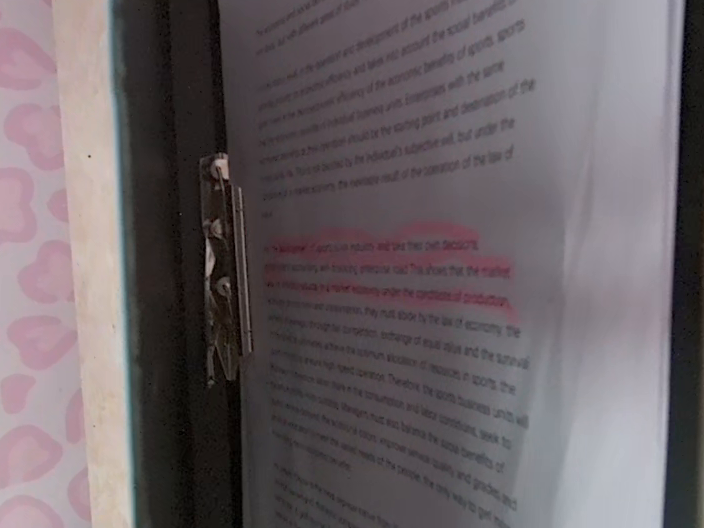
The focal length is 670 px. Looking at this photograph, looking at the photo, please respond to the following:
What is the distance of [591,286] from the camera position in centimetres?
14.1

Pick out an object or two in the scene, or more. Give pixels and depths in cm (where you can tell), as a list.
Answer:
- metal spine clip [226, 272]
- files [423, 252]: 19.0 cm

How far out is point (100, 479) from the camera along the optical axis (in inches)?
23.11

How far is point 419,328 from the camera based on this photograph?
19.3 cm

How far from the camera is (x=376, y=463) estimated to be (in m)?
0.214

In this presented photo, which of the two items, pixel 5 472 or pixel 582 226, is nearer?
pixel 582 226

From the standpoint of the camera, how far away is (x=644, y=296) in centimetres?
13.1

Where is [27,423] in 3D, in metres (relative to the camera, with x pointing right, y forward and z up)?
(-0.330, 0.693, -0.156)

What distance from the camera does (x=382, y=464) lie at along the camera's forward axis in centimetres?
21.1

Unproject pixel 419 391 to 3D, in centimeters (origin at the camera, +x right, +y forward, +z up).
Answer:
(2.0, 19.4, -3.6)

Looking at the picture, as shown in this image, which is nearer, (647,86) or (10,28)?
(647,86)

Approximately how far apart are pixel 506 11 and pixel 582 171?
0.042 metres

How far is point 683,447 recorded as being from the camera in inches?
4.90

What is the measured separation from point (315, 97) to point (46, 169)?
1.795ft

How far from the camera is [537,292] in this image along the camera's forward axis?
15.4 cm

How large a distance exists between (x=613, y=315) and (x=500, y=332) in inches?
1.31

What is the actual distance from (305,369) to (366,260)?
2.31 inches

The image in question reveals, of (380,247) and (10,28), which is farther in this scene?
(10,28)
